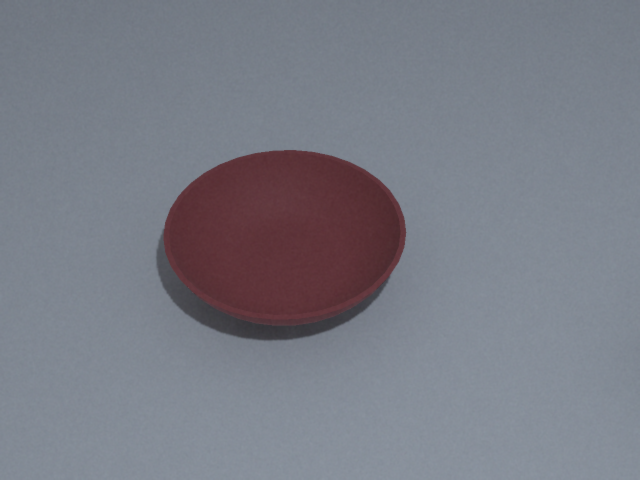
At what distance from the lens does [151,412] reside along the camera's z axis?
48.2cm

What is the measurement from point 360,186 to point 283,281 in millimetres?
71

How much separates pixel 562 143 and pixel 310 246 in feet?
0.604

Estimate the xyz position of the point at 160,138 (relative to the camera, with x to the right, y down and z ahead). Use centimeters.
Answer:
(-10.1, -6.4, 63.1)

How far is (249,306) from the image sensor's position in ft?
1.716

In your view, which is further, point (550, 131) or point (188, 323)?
point (550, 131)

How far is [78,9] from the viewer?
2.422ft

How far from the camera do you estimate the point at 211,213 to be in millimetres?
558

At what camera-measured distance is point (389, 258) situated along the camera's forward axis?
52.2cm

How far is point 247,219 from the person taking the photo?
1.862ft

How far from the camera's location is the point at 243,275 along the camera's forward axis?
0.541m

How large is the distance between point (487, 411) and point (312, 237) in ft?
0.472

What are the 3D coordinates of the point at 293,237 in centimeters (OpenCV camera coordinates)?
(-1.5, -0.1, 56.2)

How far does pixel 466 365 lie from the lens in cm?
50.2

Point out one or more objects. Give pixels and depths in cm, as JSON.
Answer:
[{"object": "bowl", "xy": [284, 236], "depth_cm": 56.2}]

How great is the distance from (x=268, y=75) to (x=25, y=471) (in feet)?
1.069

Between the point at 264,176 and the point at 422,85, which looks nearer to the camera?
the point at 264,176

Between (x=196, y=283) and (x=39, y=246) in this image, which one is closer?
(x=196, y=283)
